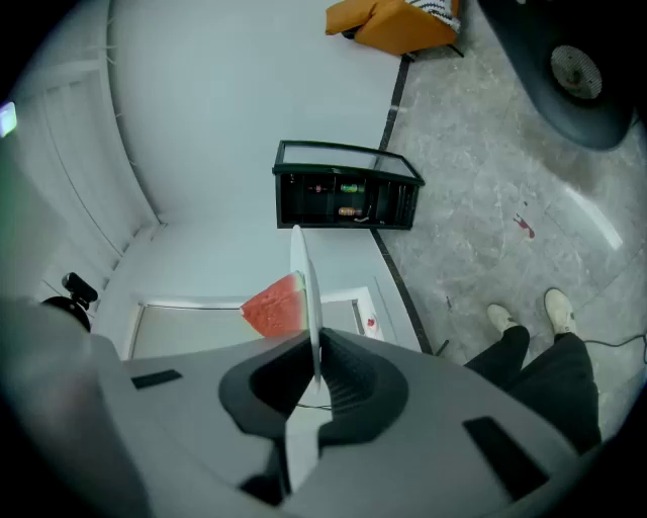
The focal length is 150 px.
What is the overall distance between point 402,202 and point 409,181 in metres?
0.17

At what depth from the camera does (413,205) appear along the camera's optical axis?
96.3 centimetres

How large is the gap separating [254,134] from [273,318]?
145.1 cm

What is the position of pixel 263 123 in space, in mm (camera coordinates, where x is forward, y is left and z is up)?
(936, 480, 1056)

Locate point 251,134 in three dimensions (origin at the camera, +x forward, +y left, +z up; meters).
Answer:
(0.975, 0.591, 1.001)

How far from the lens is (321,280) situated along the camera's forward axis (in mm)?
1159

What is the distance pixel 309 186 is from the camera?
1015mm

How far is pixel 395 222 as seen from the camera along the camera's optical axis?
3.491ft

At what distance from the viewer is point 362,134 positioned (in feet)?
3.52

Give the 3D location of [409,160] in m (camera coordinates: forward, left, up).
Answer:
(0.951, -0.648, 0.730)

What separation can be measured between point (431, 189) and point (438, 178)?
0.09m

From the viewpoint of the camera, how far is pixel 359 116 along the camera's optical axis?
96.8 cm

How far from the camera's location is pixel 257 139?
1.02 meters

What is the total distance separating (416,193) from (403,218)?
197 millimetres

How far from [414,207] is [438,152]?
40.7cm

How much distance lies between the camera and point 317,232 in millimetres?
1405

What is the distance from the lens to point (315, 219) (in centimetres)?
105.2
